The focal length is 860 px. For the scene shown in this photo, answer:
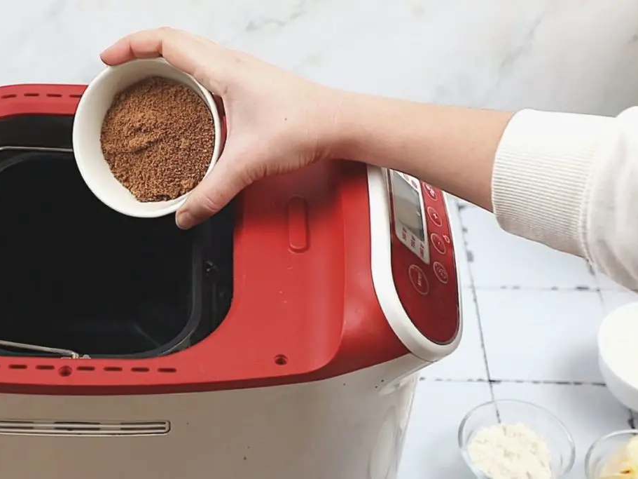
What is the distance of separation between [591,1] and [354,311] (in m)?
0.68

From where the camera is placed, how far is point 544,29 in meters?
1.06

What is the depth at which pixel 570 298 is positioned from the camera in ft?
3.86

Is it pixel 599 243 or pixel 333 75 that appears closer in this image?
pixel 599 243

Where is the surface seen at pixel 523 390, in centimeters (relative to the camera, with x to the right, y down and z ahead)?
(26, 19, 109)

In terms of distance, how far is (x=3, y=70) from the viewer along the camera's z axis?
0.98 m

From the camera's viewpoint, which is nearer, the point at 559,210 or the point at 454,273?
the point at 559,210

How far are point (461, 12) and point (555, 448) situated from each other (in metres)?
0.53

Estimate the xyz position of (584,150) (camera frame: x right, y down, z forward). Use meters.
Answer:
(0.16, -0.05, 0.52)

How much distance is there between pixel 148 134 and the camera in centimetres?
60

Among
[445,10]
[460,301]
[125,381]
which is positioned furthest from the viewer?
[445,10]

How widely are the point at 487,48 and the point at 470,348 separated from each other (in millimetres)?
384

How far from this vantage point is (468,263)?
120cm

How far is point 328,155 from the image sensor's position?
594mm

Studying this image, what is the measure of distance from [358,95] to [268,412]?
226 mm

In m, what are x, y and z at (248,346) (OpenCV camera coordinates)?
(-0.04, 0.07, 0.54)

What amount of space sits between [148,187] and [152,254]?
111 mm

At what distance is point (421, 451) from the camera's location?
1.04m

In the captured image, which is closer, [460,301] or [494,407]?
[460,301]

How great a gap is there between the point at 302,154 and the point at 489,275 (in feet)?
2.18

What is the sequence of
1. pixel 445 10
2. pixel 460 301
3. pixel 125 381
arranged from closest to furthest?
pixel 125 381, pixel 460 301, pixel 445 10

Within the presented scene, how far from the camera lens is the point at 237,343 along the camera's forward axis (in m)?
0.54

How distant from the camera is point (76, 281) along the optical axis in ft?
2.35
